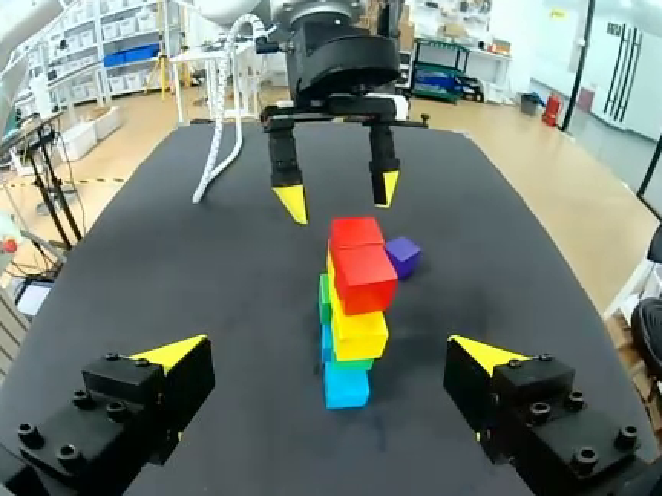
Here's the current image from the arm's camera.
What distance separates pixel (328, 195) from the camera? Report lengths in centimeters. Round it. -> 46cm
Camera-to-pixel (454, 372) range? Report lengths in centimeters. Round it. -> 9cm
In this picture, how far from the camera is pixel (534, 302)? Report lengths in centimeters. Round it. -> 32cm
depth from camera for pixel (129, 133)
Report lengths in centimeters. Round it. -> 252cm
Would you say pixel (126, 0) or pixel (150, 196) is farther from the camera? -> pixel (126, 0)
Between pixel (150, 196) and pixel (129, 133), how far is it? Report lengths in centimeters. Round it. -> 283cm
